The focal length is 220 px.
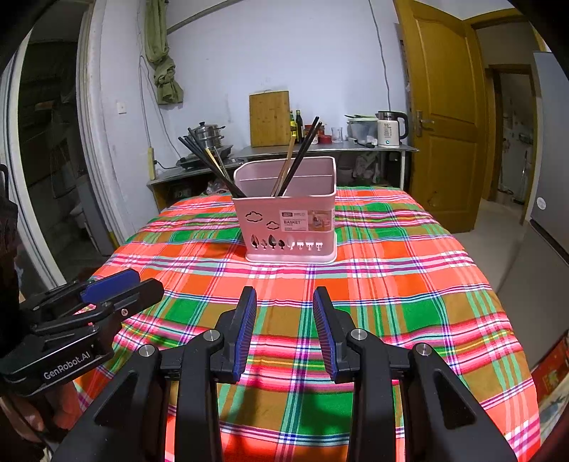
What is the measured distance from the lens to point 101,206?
42.68 inches

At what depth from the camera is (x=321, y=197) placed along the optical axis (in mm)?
271

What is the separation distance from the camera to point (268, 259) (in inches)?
13.48

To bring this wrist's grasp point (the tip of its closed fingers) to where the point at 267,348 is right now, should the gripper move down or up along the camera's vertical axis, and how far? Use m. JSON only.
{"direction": "down", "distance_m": 0.079}

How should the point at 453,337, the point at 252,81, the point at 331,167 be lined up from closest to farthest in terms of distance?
the point at 453,337, the point at 331,167, the point at 252,81

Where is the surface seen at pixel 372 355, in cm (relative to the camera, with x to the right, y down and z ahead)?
(3.0, 4.0, 6.2)

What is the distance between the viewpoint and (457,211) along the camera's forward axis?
4.589 feet

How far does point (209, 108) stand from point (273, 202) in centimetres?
166.9

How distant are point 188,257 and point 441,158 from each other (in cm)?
167.4

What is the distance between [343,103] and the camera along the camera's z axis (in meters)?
1.41

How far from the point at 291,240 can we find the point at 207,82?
1.75 metres

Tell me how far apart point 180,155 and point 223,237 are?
63.90 inches

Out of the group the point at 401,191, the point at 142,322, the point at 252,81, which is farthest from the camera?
the point at 252,81

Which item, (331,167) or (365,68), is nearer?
(331,167)

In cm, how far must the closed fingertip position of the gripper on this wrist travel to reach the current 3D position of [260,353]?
11.4

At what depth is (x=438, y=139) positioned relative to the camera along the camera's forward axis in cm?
113.0

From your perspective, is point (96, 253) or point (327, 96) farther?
point (96, 253)

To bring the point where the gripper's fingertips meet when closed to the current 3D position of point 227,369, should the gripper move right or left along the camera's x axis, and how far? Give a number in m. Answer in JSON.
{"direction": "left", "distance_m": 0.019}

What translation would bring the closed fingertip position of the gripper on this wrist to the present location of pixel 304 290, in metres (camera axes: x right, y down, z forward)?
(0.027, 0.031, 0.149)

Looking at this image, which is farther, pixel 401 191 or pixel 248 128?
pixel 248 128

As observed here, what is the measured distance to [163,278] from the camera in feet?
1.05

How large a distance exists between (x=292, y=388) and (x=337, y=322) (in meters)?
0.13

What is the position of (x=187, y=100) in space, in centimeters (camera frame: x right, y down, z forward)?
(-79.6, -115.4, 143.5)

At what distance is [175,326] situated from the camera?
0.24 meters

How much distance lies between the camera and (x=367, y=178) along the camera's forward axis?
154.7cm

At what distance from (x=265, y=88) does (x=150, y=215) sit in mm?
1289

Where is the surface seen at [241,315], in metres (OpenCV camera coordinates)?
(-0.018, 0.033, 0.090)
